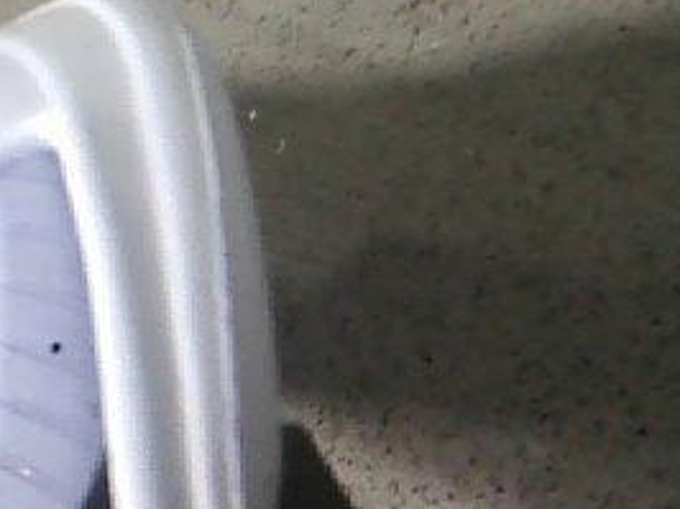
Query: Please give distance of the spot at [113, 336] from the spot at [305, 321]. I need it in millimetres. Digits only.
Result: 256
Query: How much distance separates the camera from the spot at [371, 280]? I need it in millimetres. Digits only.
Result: 323
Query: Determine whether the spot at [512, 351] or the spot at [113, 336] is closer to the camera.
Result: spot at [113, 336]
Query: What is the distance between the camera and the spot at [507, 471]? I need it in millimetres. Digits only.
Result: 270
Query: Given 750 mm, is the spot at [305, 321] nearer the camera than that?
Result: Yes
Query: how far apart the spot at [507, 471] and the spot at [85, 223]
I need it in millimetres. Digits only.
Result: 190
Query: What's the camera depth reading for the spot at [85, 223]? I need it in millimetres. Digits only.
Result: 93
